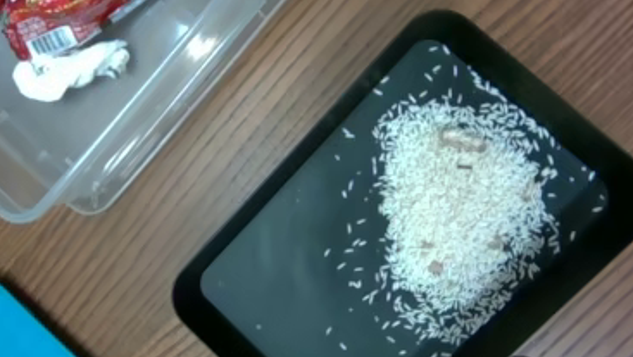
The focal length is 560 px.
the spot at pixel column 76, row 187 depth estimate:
39.4 cm
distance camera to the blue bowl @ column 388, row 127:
Not found
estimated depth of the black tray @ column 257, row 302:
41.6 cm
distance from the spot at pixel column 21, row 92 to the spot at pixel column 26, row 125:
3.9 cm
